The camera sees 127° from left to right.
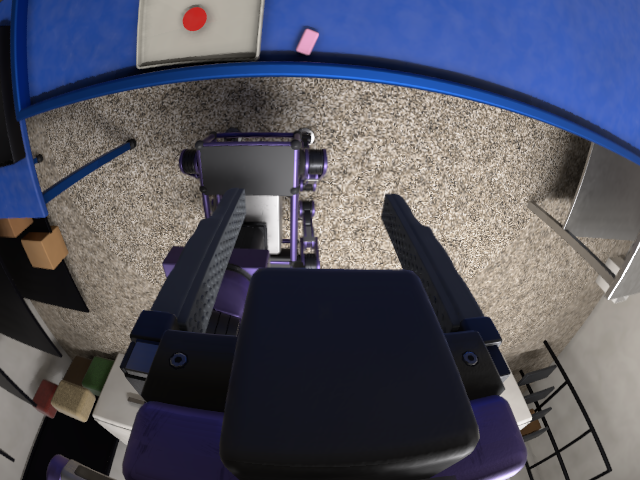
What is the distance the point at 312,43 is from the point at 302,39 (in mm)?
20

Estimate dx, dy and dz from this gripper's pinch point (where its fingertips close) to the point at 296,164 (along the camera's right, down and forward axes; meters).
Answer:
(-0.069, -0.209, 0.694)

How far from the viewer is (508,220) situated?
1634 millimetres

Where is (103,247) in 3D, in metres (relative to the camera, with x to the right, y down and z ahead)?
(-1.519, 0.053, 1.635)

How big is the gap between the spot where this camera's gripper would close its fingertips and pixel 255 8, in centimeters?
48.7

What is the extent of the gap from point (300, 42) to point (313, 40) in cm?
2.4

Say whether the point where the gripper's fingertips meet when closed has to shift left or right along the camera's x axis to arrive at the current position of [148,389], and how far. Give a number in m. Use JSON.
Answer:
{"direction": "left", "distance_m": 0.033}

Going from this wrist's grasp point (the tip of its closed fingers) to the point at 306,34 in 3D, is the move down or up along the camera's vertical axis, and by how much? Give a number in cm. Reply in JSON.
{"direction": "up", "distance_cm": 35.0}

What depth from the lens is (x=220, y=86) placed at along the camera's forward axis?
1182 millimetres

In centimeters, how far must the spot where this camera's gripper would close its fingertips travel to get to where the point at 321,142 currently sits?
127.8

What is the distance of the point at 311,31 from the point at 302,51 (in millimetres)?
43

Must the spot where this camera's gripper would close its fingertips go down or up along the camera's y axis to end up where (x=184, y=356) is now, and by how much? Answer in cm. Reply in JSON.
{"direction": "down", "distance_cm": 4.7}

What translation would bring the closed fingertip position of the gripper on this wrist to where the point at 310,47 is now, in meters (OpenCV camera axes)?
(-0.014, -0.329, 0.279)

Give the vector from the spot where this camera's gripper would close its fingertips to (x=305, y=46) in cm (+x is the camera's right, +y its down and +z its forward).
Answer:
(-2.3, -33.0, 27.7)

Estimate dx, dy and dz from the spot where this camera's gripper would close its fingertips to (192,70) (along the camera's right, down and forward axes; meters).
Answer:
(-0.230, -0.288, 0.263)

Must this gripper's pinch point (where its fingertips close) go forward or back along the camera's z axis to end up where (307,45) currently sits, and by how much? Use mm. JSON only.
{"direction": "forward", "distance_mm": 277}

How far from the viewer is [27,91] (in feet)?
1.32

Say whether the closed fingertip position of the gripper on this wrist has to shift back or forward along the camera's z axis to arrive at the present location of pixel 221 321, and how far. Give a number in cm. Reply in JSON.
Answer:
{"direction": "forward", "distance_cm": 36.9}

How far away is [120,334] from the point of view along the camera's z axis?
214.8 cm

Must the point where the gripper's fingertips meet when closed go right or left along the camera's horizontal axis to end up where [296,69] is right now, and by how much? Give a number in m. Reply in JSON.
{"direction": "left", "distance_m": 0.038}
